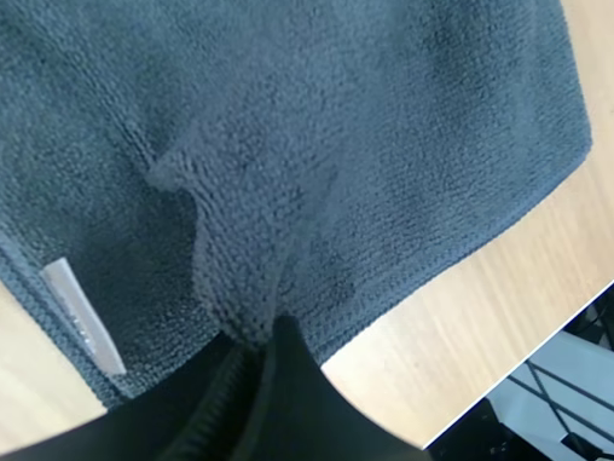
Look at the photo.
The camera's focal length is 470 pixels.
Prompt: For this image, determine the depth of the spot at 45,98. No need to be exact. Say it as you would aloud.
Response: One hundred twenty-eight millimetres

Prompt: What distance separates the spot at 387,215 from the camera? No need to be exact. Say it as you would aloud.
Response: One hundred fifty-eight millimetres

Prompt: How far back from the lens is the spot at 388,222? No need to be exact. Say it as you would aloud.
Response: One hundred fifty-eight millimetres

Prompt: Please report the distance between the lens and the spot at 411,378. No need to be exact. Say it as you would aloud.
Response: One hundred ninety-three millimetres

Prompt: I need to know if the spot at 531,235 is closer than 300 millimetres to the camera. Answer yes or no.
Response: Yes

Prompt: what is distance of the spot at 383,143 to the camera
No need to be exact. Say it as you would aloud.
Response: One hundred fifty-eight millimetres

